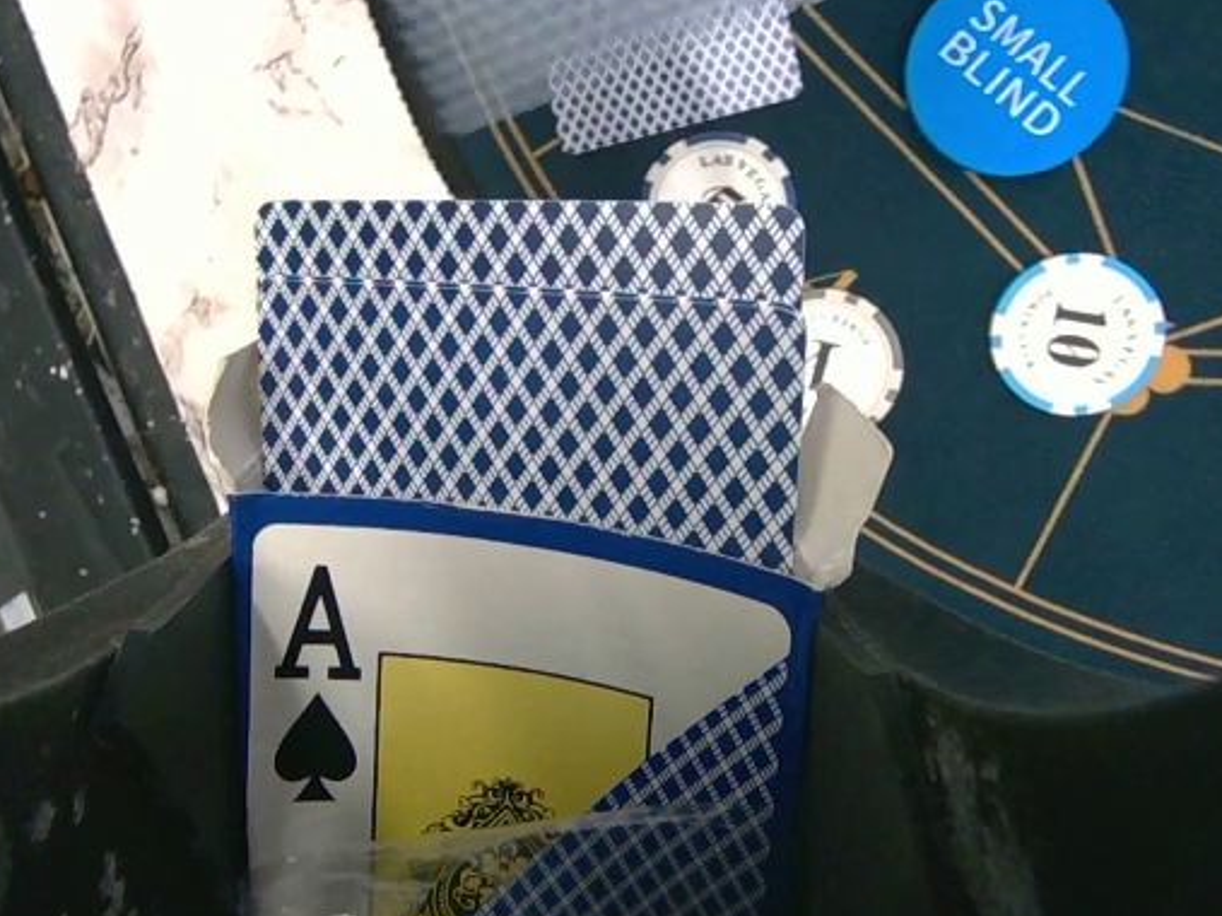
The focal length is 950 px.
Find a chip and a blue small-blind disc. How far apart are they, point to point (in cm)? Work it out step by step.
Chip: at (1078, 329), depth ≈ 23.1 cm
Blue small-blind disc: at (1020, 51), depth ≈ 22.5 cm
Gap across the image ≈ 6.8 cm
Depth gap = 23.1 − 22.5 = 0.6 cm
Distance = √(gap across the image² + depth gap²) = √(6.8² + 0.6²) = 6.8 cm
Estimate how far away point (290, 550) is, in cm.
10.3
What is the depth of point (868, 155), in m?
0.237
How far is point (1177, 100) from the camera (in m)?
0.224
